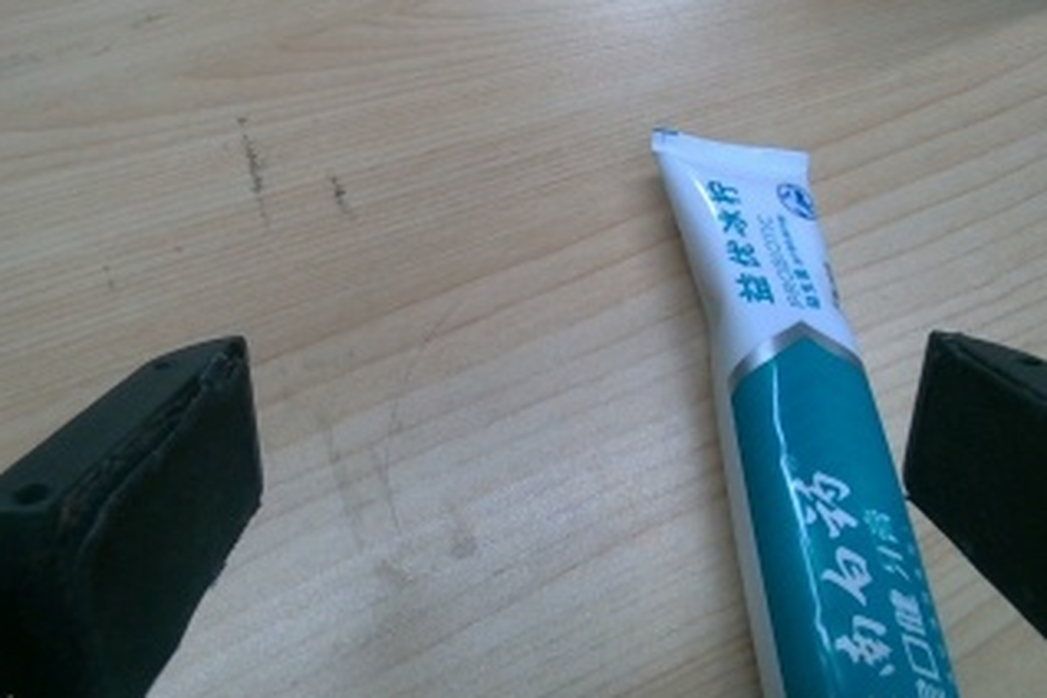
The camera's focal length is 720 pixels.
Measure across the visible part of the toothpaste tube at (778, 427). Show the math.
True size ≈ 3.2 cm
Opposite edges: (722, 439), (874, 408)
Size in pixels = √((874 - 722)² + (439 - 408)²) = 155 px
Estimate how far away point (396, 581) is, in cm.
15.2
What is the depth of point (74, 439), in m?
0.07
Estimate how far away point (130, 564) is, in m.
0.07
